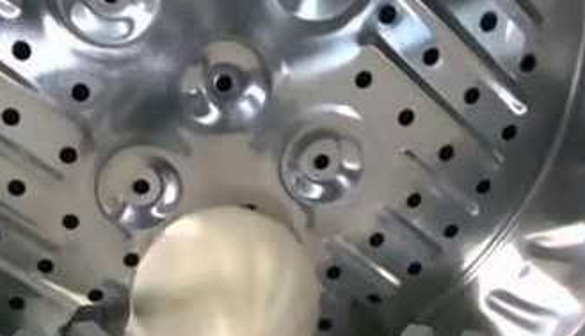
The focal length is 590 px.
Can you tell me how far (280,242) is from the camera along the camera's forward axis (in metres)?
0.246

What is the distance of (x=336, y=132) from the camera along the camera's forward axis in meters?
0.230

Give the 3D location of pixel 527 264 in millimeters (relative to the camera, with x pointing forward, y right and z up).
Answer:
(239, 89, -37)

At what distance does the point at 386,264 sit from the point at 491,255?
42 millimetres

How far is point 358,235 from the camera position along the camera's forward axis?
247 millimetres

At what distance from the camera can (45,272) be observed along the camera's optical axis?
9.02 inches

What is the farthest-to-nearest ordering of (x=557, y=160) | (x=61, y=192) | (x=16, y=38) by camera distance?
(x=557, y=160) → (x=61, y=192) → (x=16, y=38)

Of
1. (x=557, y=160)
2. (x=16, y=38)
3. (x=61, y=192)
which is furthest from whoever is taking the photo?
(x=557, y=160)

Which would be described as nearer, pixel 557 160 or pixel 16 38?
pixel 16 38

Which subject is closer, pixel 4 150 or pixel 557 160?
pixel 4 150

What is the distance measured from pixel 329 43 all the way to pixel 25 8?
0.350 feet

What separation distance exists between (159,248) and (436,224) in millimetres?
115

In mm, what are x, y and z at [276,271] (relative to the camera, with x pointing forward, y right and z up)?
(240, -7, -42)

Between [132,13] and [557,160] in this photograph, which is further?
[557,160]

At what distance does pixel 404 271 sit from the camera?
25.7 centimetres

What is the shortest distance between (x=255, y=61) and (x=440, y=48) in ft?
0.226

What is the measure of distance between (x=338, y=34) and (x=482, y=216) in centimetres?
9.8

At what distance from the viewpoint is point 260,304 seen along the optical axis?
0.237m

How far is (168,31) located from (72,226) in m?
0.087

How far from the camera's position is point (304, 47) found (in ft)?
0.707

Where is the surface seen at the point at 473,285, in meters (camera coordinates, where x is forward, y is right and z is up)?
(0.253, 0.073, -0.048)

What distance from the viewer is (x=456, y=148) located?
24.2 centimetres

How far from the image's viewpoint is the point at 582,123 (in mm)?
237
